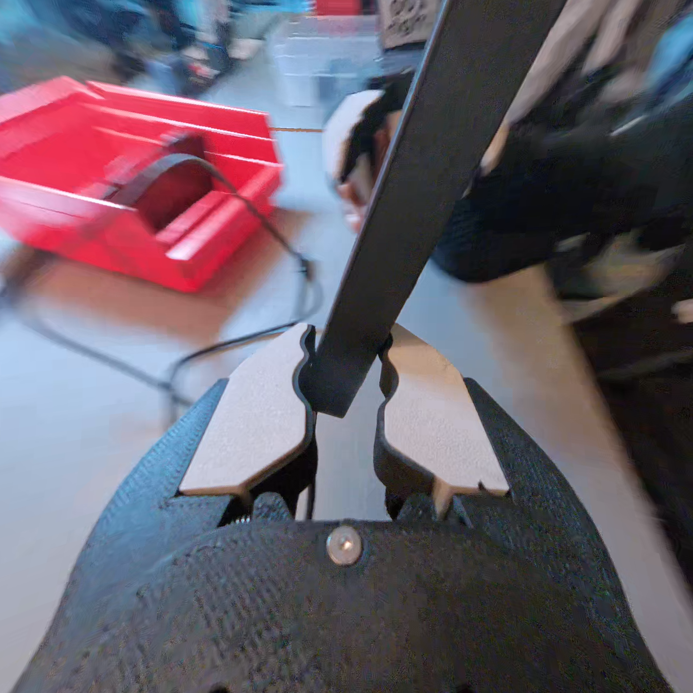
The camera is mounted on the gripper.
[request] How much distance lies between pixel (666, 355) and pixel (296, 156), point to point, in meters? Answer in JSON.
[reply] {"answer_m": 0.537}
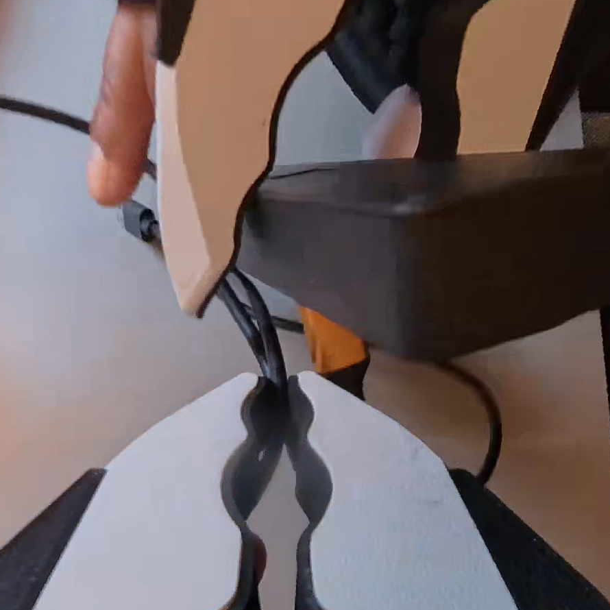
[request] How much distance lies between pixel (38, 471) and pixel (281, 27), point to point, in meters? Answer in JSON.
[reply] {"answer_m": 0.220}
